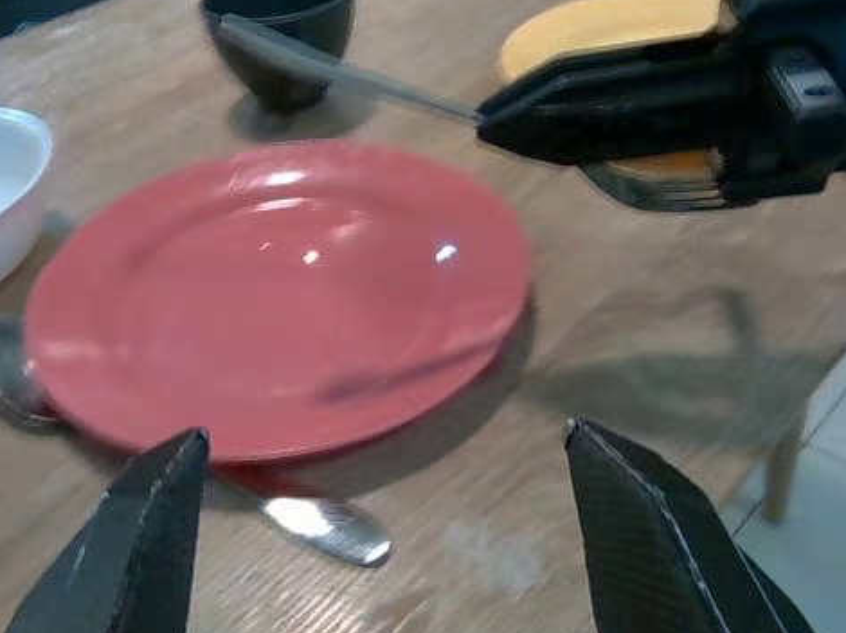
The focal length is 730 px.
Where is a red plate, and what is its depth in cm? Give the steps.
Position in the image: (281, 292)
Opposite edges: (25, 353), (528, 253)
Apparent size = sqrt((528 - 25)^2 + (353 - 253)^2) = 513 px
True size: about 20.7 cm
Depth = focal length * true size / apparent size = 730 * 20.7 / 513 = 29.5 cm
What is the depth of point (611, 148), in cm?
24.2
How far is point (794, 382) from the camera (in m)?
0.258
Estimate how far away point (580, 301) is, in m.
0.295
